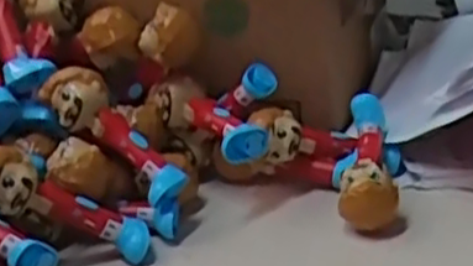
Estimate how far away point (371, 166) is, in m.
0.601
